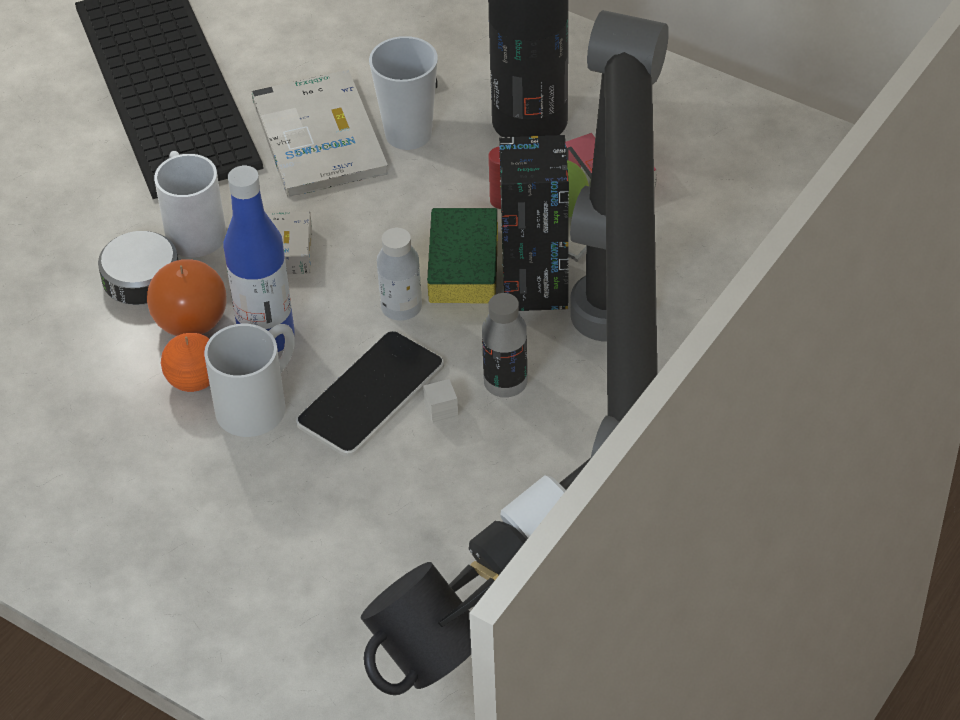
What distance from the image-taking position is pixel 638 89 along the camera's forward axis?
208.3 centimetres

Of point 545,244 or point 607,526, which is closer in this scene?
point 607,526

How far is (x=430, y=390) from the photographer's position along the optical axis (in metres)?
2.247

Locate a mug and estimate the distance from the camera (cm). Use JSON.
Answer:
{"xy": [248, 377], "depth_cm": 218.2}

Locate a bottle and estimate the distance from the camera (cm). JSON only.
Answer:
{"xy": [399, 276], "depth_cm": 229.8}

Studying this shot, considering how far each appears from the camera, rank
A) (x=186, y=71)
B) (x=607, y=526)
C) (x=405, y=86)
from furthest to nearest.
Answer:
(x=186, y=71) → (x=405, y=86) → (x=607, y=526)

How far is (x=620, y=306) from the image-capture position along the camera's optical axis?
1997 millimetres

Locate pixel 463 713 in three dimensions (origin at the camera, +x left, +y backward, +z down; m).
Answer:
(0.015, -2.025, 0.324)

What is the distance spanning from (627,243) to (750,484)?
0.812 feet

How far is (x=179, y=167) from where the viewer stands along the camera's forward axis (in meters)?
2.403

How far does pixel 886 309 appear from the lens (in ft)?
7.194

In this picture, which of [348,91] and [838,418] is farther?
[348,91]

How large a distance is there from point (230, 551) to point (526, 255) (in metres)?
0.436

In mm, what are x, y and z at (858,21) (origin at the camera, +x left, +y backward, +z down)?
(-430, -2507, -384)

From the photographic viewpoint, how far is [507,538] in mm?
1899

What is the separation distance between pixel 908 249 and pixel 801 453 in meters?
0.230

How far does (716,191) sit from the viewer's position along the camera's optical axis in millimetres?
2465

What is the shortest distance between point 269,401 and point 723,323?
619mm

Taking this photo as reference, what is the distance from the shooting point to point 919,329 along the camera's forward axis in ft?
7.722
